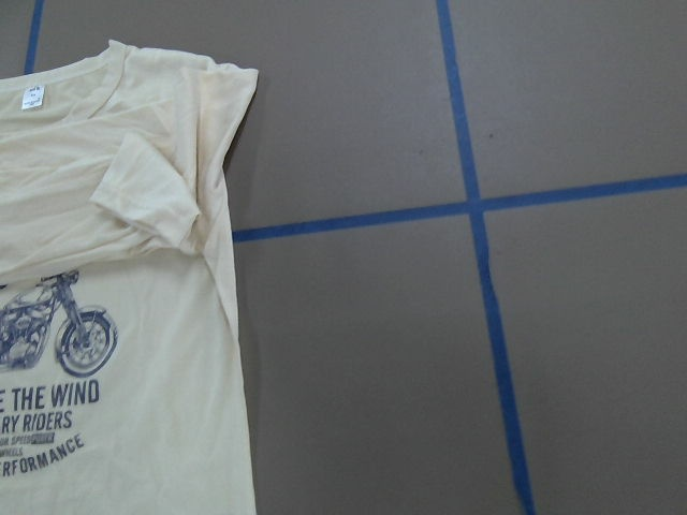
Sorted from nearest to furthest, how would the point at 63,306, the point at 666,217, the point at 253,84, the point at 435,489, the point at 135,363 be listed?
the point at 435,489, the point at 666,217, the point at 135,363, the point at 63,306, the point at 253,84

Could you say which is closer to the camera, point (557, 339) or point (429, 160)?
point (557, 339)

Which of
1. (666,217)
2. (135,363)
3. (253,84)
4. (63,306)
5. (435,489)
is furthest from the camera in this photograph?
(253,84)

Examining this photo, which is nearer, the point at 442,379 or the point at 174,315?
the point at 442,379

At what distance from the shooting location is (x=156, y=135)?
43.1cm

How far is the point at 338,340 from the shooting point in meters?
0.352

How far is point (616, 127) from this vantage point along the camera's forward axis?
1.202ft

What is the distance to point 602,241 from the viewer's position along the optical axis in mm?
343

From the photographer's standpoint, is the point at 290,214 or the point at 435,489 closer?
the point at 435,489

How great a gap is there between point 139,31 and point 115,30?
0.085 ft

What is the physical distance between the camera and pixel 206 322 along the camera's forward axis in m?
0.372

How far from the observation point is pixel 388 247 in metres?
0.367

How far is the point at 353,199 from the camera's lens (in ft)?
1.257

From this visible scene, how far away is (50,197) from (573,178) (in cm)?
42.4

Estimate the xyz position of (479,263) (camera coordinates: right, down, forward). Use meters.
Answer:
(0.095, 0.005, 0.352)

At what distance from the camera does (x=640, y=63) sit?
1.241 feet

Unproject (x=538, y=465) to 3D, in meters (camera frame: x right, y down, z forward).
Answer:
(0.120, 0.130, 0.309)

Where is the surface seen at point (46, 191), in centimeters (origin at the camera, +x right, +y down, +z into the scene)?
(-25.8, -5.6, 42.9)

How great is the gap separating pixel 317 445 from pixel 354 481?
3.3cm

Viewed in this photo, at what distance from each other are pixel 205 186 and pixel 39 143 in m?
0.178

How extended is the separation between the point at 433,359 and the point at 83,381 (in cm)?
26.0

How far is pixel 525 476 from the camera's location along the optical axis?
308mm

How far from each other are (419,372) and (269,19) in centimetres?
33.6
